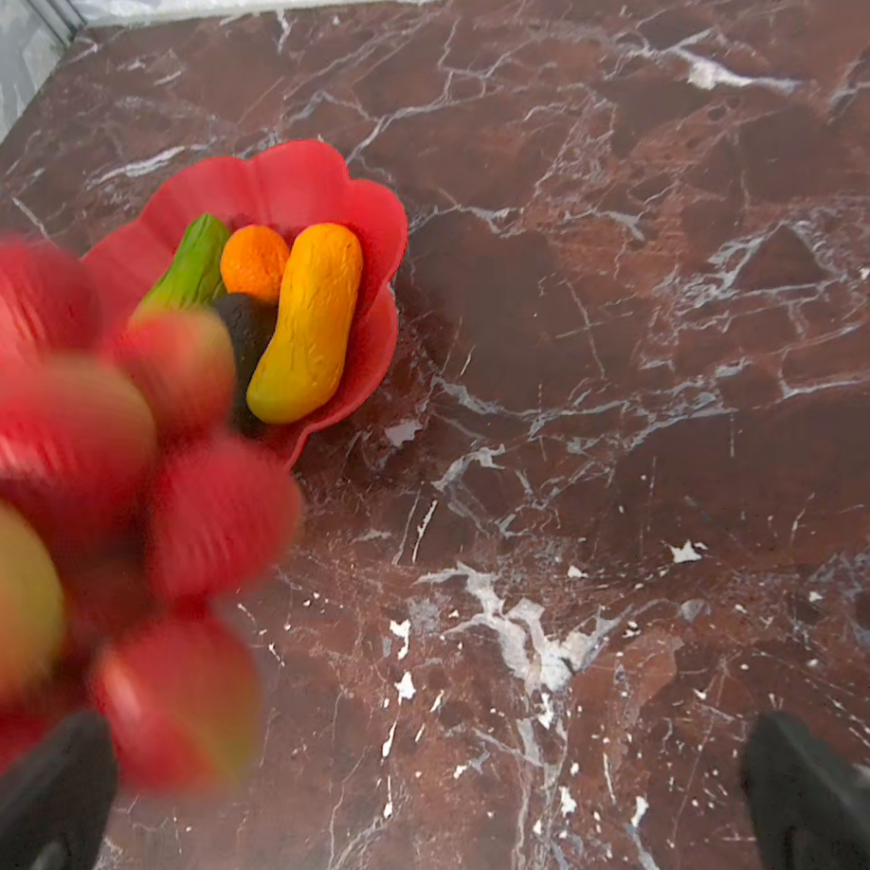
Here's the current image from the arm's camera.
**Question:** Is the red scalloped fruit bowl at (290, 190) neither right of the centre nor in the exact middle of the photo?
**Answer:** yes

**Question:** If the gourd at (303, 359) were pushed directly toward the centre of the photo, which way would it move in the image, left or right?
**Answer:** right

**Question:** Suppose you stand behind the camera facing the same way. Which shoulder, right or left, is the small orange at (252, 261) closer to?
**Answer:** left

